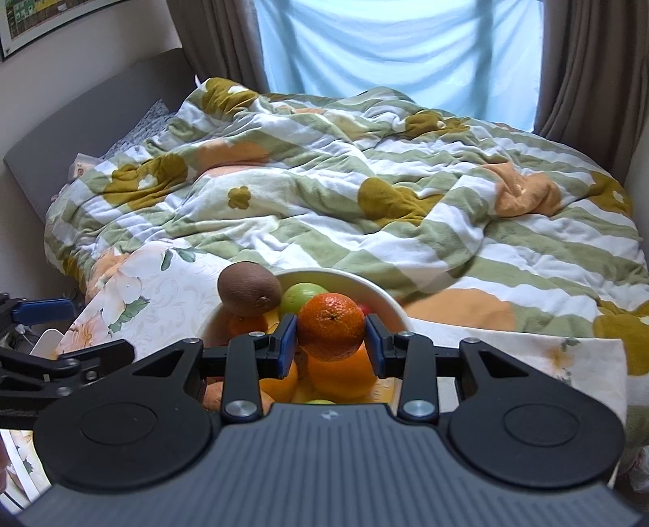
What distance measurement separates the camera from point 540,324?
14.52 inches

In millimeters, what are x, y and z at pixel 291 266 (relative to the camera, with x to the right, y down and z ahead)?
(-68, 26, 541)

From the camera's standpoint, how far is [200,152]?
2.732ft

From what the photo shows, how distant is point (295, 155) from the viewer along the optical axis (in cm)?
81.6

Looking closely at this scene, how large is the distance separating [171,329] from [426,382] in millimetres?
305

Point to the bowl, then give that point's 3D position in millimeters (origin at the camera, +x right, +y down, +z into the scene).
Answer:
(365,286), at (32, 31, 263)

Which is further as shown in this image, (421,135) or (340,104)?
(340,104)

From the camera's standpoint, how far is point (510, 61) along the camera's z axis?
0.87m

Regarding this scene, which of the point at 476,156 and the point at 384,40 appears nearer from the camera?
the point at 476,156

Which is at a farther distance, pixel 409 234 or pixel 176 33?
pixel 176 33

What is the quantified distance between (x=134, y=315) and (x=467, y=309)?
0.46 m

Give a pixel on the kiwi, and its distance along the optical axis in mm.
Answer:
(250, 289), 233 mm

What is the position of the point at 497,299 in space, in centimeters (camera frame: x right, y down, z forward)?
(27.1, 7.8, 42.8)

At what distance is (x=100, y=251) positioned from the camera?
700 mm

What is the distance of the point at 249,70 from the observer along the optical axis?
48.40 inches

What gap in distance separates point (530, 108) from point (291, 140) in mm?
1023

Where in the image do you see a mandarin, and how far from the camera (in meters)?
(331, 326), 0.122 meters

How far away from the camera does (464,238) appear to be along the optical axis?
0.52 m

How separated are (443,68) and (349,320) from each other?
1295mm

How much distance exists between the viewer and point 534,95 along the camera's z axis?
0.92m
